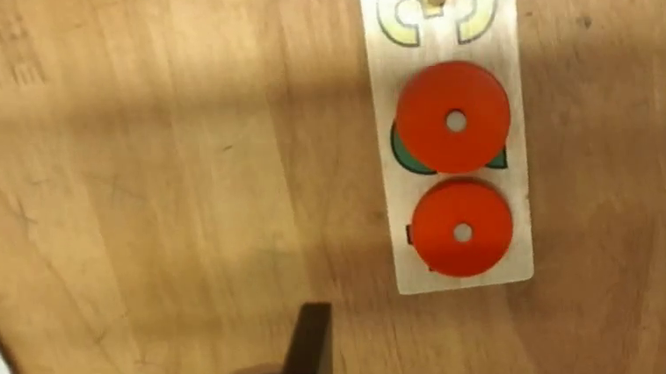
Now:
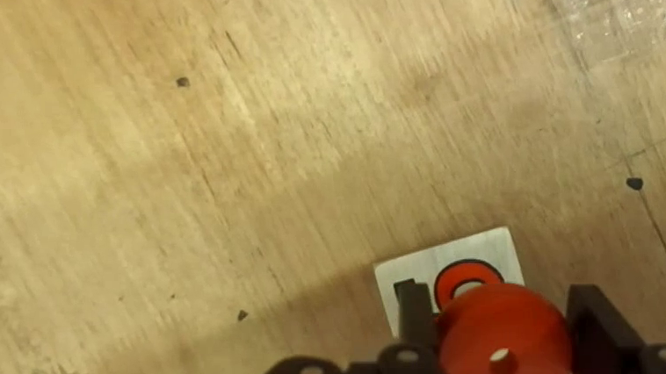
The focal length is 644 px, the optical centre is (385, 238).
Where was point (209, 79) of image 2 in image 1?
out of view
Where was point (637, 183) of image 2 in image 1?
out of view
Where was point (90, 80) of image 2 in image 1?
out of view
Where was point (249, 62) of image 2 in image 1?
out of view
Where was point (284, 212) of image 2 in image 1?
out of view
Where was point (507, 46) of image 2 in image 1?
out of view
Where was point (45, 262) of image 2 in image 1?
out of view
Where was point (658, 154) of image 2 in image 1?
out of view
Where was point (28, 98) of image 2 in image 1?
out of view
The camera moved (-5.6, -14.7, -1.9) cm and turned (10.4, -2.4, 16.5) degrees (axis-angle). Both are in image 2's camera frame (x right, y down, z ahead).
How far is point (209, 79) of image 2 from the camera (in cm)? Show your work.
Match in image 1: out of view, so can't triangulate
Depth ~ 24.5 cm
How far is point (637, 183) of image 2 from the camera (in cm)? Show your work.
Match in image 1: out of view, so can't triangulate
Depth ~ 25.2 cm
